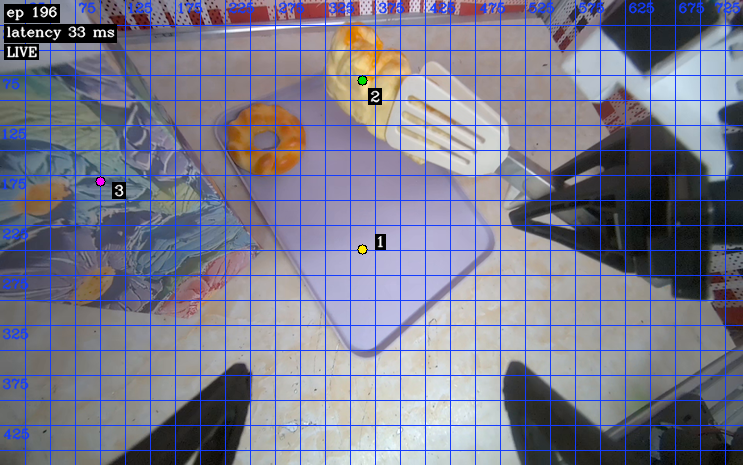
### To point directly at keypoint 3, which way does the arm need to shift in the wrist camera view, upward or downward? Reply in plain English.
The gripper should go up.

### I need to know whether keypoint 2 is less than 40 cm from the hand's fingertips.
yep

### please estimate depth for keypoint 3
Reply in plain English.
Roughly 13.6 cm from the viewpoint.

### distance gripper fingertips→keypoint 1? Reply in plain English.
About 27.0 cm.

